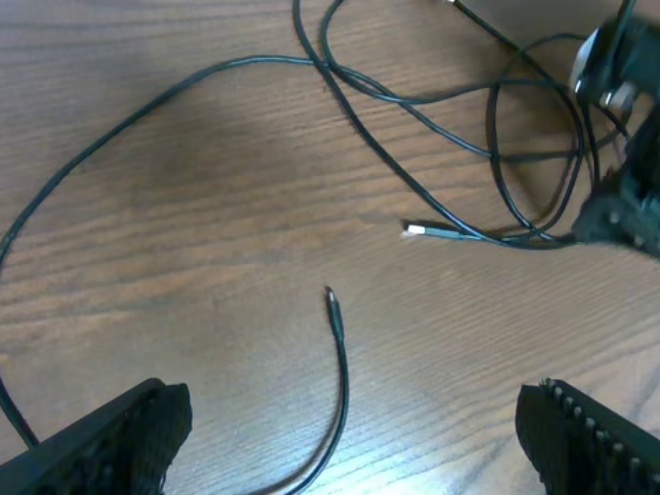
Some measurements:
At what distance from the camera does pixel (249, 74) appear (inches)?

Looks like 13.8 in.

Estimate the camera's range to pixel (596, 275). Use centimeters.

That's 36.3 cm.

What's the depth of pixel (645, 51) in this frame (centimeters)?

It's about 23.1 cm away.

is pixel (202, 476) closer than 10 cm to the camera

No

